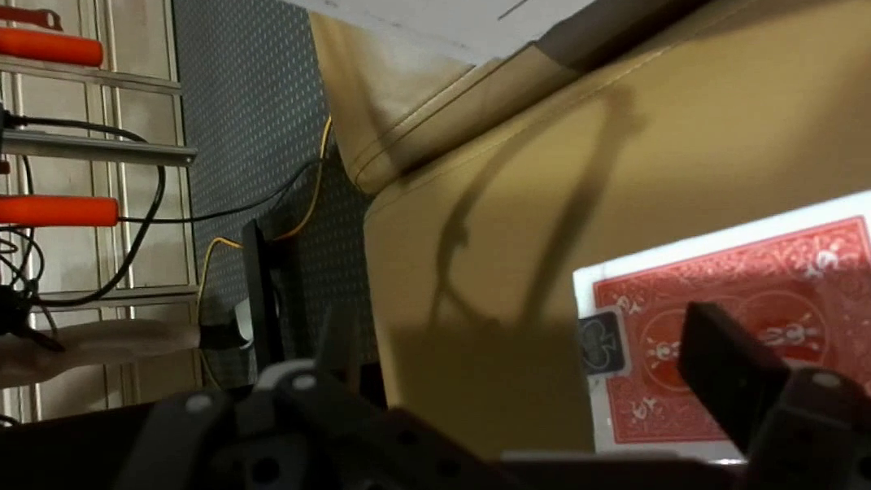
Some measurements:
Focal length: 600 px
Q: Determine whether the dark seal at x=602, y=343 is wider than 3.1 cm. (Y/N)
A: N
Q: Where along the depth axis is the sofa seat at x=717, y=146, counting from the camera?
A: The sofa seat at x=717, y=146 sits about 21.9 cm away.
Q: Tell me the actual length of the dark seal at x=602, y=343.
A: It's about 2.0 cm long.
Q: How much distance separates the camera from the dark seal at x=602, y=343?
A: 19.9 cm, roughly.
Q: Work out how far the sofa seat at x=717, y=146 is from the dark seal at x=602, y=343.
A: Around 8.7 cm, point to point.
